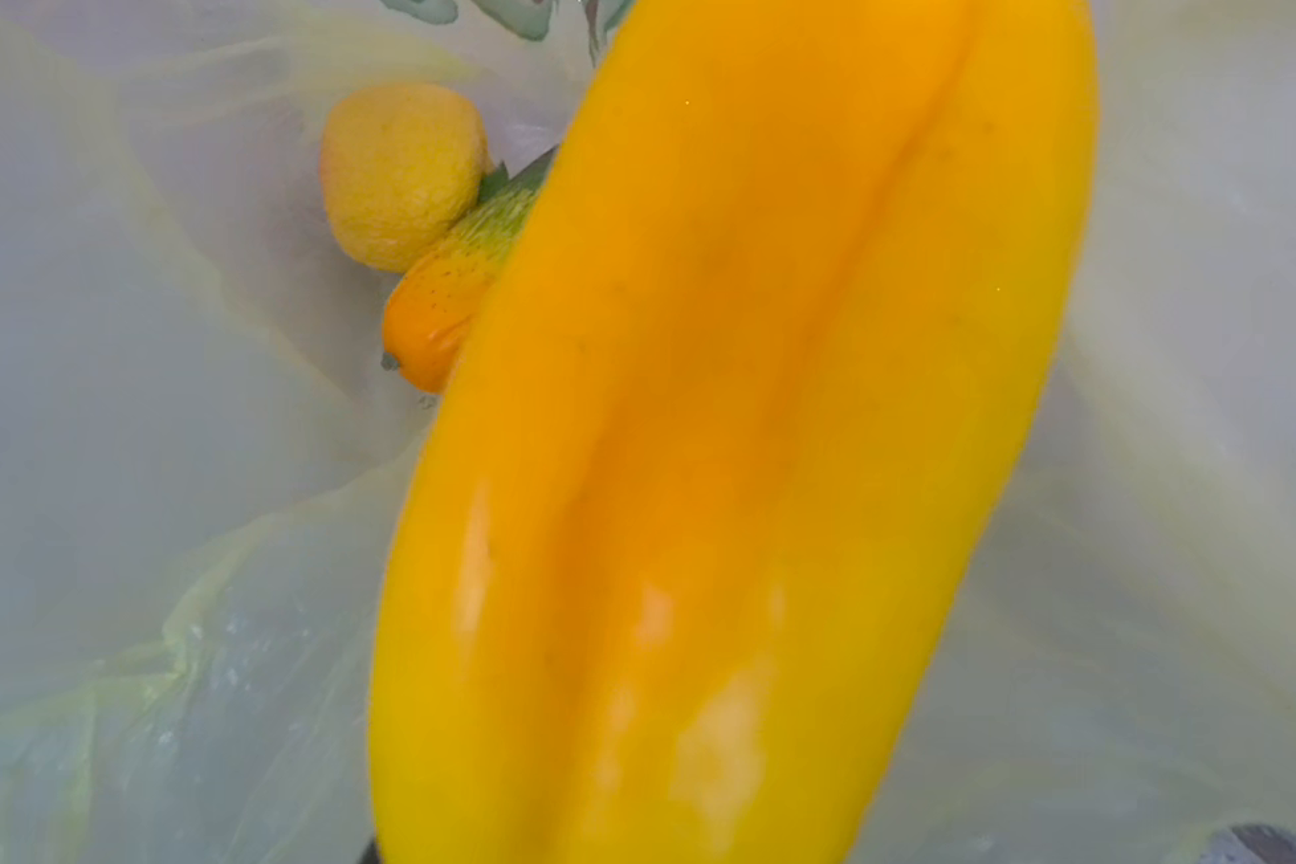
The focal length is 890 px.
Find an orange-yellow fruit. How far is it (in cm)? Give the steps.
Location: (749, 375)
Edge pixels: (462, 349), (967, 561)
Apparent size = √((967 - 462)² + (561 - 349)²) = 548 px
Real size ≈ 4.5 cm
Distance from the camera = focal length · real size / apparent size = 890 · 4.5 / 548 = 7.3 cm
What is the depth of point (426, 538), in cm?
7.0
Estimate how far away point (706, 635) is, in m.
0.065
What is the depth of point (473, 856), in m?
0.066
